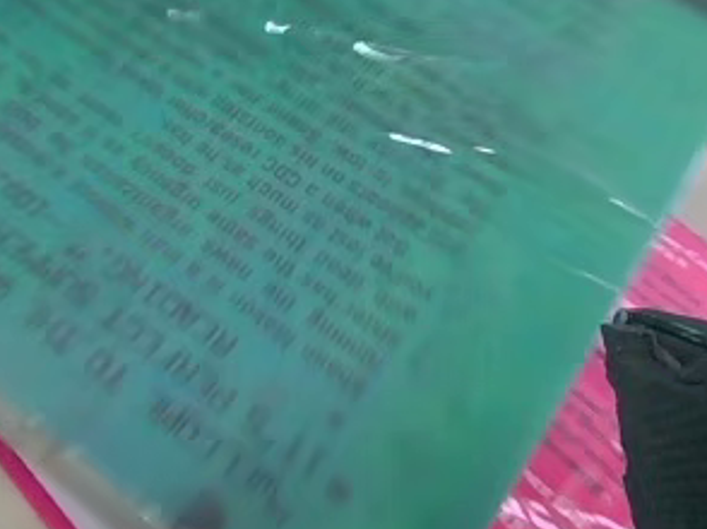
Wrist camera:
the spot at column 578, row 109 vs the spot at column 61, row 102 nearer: the spot at column 61, row 102
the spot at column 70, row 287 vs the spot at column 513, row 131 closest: the spot at column 70, row 287
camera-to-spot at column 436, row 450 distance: 6.9 in
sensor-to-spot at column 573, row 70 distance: 9.3 in
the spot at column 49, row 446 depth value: 6.3 in
